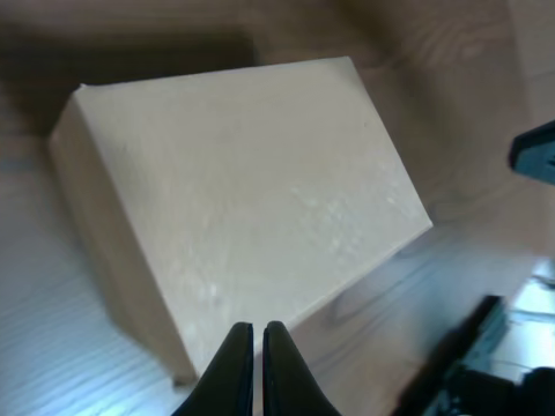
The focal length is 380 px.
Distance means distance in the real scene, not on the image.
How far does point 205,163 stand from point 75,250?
119 millimetres

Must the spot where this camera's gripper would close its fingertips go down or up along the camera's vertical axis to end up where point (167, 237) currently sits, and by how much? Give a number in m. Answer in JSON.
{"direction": "up", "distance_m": 0.020}

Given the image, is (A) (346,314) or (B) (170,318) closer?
(B) (170,318)

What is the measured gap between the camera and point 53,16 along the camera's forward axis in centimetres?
23.6

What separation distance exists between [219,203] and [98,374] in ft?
0.505

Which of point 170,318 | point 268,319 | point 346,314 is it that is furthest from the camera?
point 346,314

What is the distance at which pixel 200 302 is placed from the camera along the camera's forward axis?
18.0cm

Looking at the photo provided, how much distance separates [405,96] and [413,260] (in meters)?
0.219

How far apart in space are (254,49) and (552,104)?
803mm

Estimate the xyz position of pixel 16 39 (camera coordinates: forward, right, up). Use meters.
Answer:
(0.222, -0.162, 0.105)

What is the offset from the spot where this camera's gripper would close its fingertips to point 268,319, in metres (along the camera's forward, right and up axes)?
(0.111, 0.001, -0.027)

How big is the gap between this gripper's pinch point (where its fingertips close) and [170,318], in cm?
9.0

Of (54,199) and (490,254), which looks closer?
(54,199)

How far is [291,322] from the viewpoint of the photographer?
0.217 meters

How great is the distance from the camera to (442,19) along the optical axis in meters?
0.595

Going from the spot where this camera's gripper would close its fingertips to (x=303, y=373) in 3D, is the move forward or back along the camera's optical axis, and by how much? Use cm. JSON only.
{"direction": "back", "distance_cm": 2.8}

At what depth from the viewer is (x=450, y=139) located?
0.589 metres

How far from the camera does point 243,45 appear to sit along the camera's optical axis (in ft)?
1.108

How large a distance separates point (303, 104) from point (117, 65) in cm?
13.8

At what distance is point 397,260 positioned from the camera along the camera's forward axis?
480 mm

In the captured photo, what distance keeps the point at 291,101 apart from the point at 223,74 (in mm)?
47

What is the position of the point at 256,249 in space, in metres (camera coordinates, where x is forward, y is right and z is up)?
(0.204, -0.012, -0.022)

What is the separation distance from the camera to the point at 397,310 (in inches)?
18.64

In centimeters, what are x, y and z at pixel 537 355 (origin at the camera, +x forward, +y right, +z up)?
(75.7, 50.6, -28.9)

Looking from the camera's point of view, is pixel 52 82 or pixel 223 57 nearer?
pixel 52 82

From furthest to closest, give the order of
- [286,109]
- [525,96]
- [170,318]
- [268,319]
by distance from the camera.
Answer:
1. [525,96]
2. [286,109]
3. [268,319]
4. [170,318]

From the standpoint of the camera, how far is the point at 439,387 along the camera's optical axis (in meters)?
0.484
